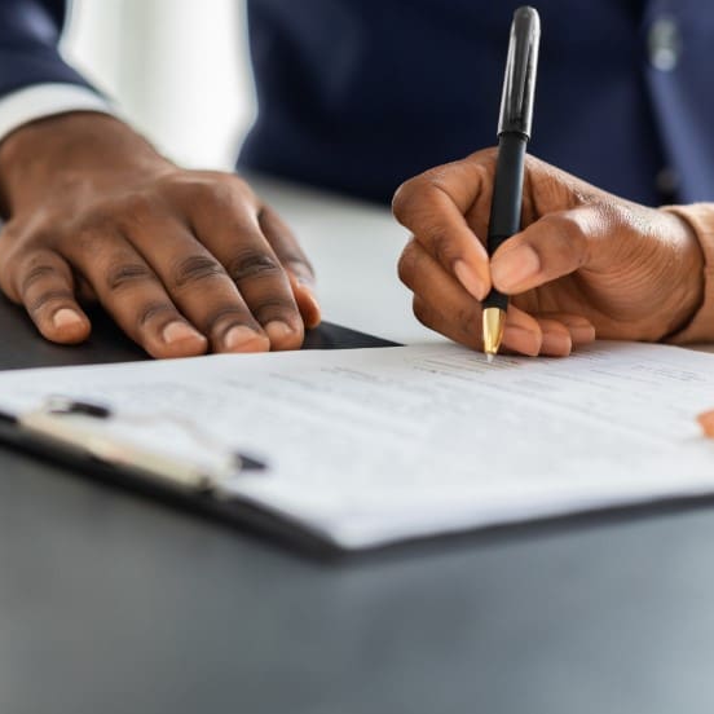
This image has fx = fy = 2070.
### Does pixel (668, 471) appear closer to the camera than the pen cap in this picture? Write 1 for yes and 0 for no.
1

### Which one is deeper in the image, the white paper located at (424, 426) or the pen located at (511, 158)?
the pen

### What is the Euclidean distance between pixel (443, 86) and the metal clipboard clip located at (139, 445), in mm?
606 mm

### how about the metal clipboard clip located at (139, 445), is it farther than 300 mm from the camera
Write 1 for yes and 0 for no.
1

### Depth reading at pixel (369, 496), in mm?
638 mm

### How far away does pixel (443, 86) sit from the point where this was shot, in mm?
1238 mm

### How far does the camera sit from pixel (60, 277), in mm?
867 mm

